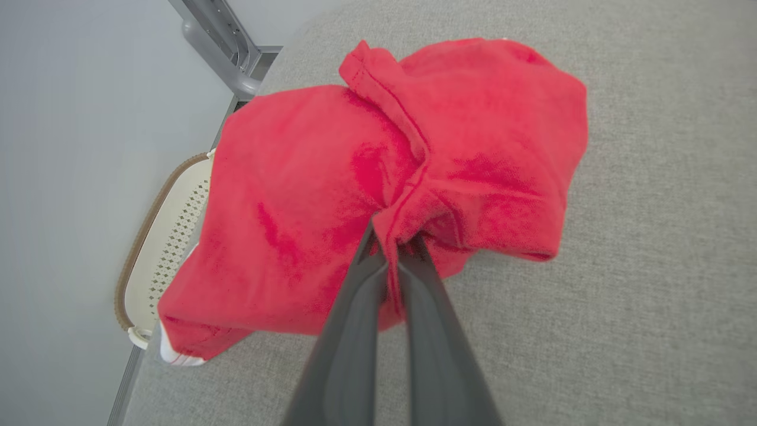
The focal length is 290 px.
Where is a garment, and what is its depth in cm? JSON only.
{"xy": [437, 147], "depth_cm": 10.7}
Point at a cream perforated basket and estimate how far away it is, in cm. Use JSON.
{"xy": [161, 240], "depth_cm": 49.4}
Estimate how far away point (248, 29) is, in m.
0.685
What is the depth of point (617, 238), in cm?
14.2
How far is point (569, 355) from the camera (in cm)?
12.7
